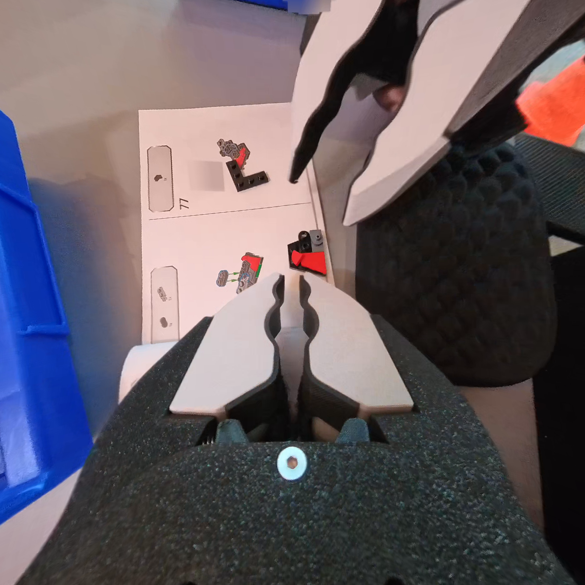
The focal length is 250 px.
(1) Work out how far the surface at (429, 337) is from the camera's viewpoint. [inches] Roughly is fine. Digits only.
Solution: 6
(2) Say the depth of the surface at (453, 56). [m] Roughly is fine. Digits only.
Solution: 0.09
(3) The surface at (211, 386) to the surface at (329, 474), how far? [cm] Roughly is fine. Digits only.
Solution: 4
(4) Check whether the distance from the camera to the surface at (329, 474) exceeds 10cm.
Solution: No
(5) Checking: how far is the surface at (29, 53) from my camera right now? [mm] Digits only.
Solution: 198
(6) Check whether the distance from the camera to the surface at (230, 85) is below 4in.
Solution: No
